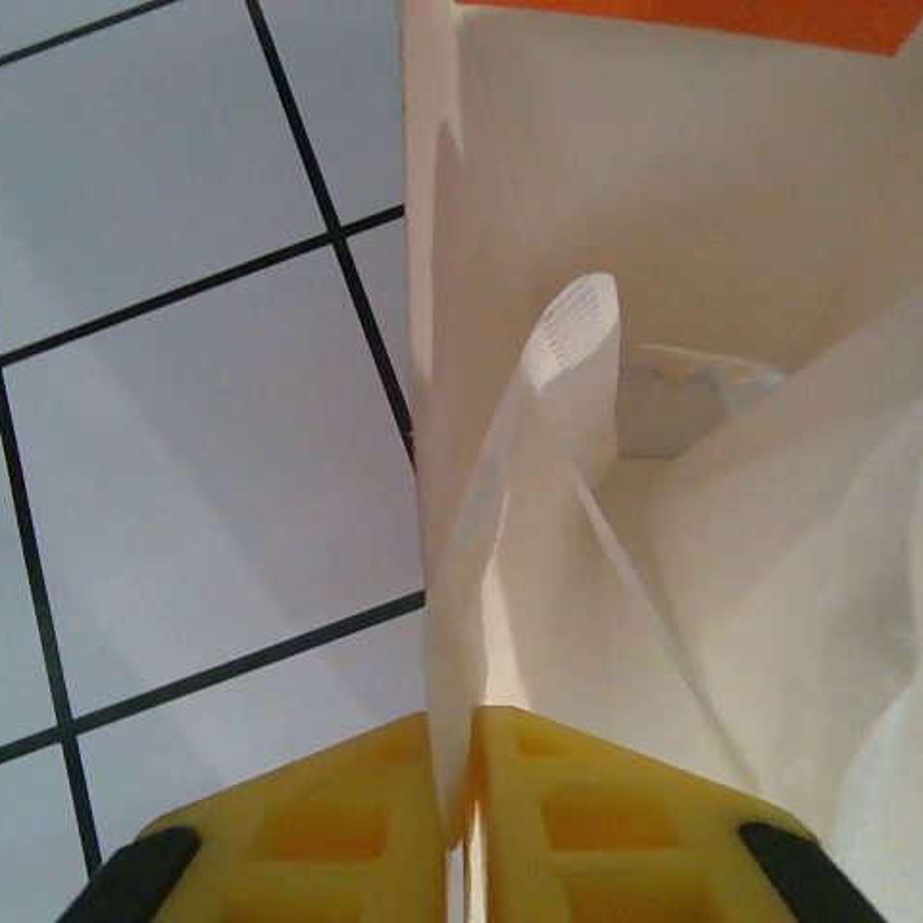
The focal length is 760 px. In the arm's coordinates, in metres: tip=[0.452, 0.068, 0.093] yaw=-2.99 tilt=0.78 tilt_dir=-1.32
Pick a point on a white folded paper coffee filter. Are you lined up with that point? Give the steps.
White folded paper coffee filter: pixel (698, 577)
Going straight down, the gripper lands at: (499, 734)
Gap right in the picture ≈ 0.045 m
Gap up in the picture ≈ 0.031 m
Picture right, in the arm's axes = (cos(yaw), sin(yaw)) = (cos(-2.99), sin(-2.99)) = (-0.989, -0.151)
Picture up, in the arm's axes = (-sin(yaw), cos(yaw)) = (0.151, -0.989)
Move = gap right × picture right + gap up × picture up = 0.045 × (-0.989, -0.151) + 0.031 × (0.151, -0.989) = (-0.040, -0.037) m
Goal = tip + move = (0.452, 0.068) + (-0.040, -0.037) = (0.412, 0.031) m
Distance to move = √((-0.040)² + (-0.037)²) = 0.054 m
Lined up (within 0.02 m)? 0.054 ≥ 0.02, so no
